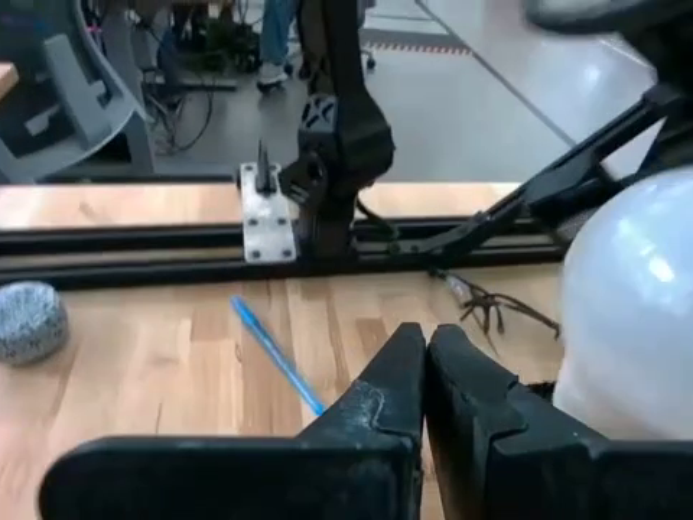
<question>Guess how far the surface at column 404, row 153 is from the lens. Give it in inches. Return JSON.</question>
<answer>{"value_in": 94.0}</answer>
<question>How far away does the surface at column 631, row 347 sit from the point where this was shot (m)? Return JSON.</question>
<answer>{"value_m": 0.093}</answer>
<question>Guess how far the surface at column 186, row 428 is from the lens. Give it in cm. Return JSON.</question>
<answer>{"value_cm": 35.4}</answer>
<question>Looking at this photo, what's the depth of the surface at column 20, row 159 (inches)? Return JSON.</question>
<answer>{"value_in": 44.6}</answer>
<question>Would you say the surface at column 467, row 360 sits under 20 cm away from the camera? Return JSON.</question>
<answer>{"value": true}</answer>
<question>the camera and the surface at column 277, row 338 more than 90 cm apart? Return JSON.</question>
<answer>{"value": false}</answer>
